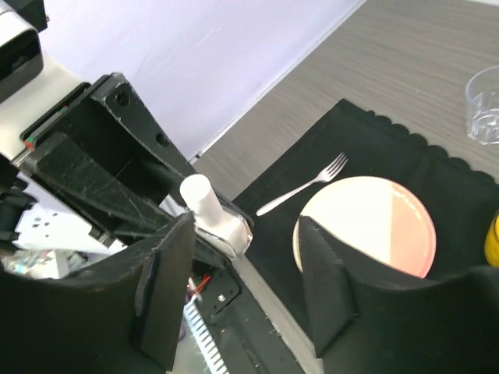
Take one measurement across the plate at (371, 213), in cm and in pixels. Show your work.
True size: about 18.9 cm
Edges: (323, 188), (435, 247)
Size in pixels = sqrt((435 - 323)^2 + (247 - 188)^2) = 127 px
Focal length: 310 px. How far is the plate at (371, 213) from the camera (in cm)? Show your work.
Distance = focal length * true size / size in pixels = 310 * 18.9 / 127 = 46.1 cm
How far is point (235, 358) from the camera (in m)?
0.482
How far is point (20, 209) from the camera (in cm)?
44.6
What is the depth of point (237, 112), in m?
0.796
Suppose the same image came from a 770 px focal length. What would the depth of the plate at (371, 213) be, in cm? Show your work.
Distance = focal length * true size / size in pixels = 770 * 18.9 / 127 = 114.6 cm
